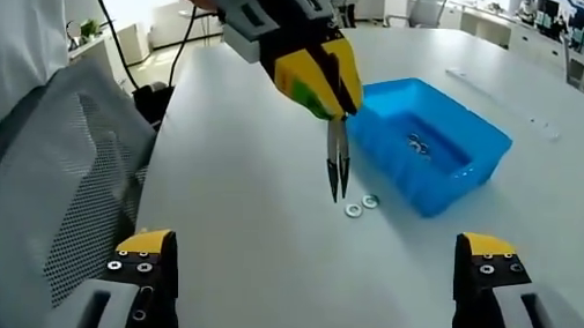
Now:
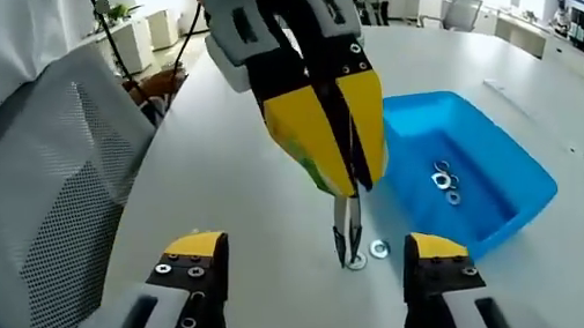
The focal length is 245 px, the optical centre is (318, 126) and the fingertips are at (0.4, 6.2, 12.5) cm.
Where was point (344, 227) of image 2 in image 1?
[336, 156]
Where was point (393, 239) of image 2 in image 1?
[381, 193]
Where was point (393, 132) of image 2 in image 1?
[371, 112]
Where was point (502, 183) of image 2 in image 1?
[463, 146]
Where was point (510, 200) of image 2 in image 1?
[470, 156]
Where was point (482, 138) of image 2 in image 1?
[445, 113]
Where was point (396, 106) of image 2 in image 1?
[370, 92]
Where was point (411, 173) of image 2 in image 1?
[387, 144]
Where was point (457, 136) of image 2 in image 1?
[423, 115]
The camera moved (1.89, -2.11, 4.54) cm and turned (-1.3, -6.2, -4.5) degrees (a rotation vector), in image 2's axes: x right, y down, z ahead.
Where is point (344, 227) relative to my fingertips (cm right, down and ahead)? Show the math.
Match in image 1: (336, 156)
Lens distortion: too large to triangulate
Depth ≈ 11.5 cm
Right of the camera ≈ 1.3 cm
Down from the camera ≈ 5.1 cm
Offset = (right, down, depth) − fingertips = (1.3, 5.1, 11.5) − (0.4, 6.2, 12.5) = (0.9, -1.1, -1.0) cm
Between the fingers? maybe
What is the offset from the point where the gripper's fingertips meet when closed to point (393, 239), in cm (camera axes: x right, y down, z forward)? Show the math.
Match in image 1: (381, 193)
Lens distortion: too large to triangulate
Depth ≈ 16.3 cm
Right of the camera ≈ 5.7 cm
Down from the camera ≈ 8.5 cm
Offset = (right, down, depth) − fingertips = (5.7, 8.5, 16.3) − (0.4, 6.2, 12.5) = (5.3, 2.3, 3.8) cm
Between the fingers? no
